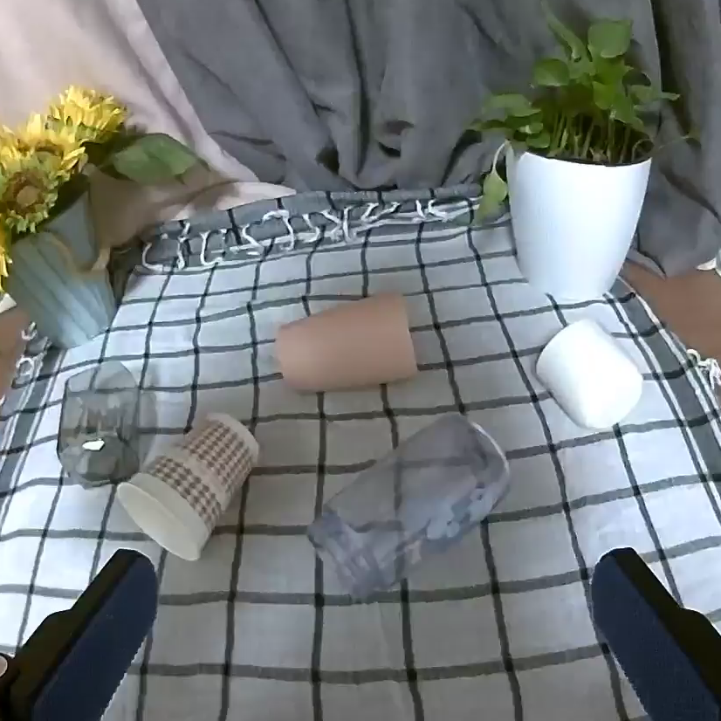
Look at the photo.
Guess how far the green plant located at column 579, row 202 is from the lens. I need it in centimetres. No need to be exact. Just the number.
41
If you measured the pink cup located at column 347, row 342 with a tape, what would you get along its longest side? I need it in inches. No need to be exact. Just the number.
4
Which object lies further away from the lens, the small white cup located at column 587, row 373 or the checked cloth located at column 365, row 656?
small white cup
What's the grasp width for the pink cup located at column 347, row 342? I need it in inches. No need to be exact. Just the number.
3
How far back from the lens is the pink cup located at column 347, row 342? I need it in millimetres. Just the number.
413
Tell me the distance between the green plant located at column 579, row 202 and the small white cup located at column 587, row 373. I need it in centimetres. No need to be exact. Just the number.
16
